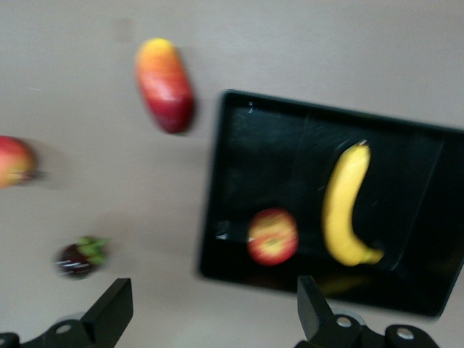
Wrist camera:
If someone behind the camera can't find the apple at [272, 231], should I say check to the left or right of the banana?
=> left
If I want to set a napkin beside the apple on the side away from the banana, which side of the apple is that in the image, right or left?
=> left
